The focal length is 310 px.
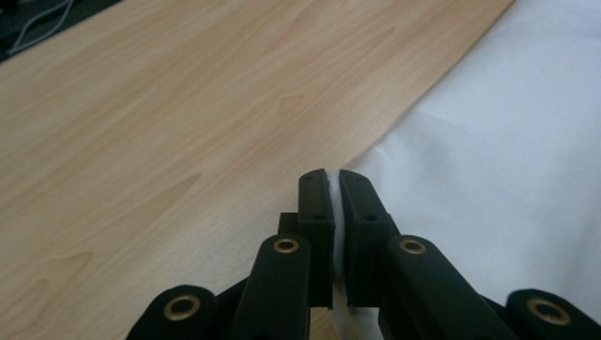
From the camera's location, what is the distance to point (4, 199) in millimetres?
190

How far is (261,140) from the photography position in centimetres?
19.4

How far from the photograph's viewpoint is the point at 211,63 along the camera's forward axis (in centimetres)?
22.8

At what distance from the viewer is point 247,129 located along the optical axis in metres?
0.199

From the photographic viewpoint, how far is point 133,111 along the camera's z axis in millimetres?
214

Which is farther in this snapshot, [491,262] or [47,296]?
[47,296]

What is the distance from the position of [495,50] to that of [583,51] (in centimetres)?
5.2

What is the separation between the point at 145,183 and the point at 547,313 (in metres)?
0.193

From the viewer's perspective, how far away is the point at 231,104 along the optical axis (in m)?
0.209

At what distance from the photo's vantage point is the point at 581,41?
20.2 cm

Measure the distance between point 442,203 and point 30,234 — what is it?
23.3 cm

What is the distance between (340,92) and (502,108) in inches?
3.89

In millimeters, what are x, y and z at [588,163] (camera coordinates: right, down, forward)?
(152, -4, 161)

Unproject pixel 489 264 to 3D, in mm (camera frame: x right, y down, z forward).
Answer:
(81, 40, 131)

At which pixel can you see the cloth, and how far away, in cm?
[496,155], 17.0 cm

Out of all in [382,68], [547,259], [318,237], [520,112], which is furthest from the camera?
[382,68]

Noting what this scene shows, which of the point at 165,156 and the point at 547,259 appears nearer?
the point at 547,259

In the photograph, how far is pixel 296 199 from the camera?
17.5cm
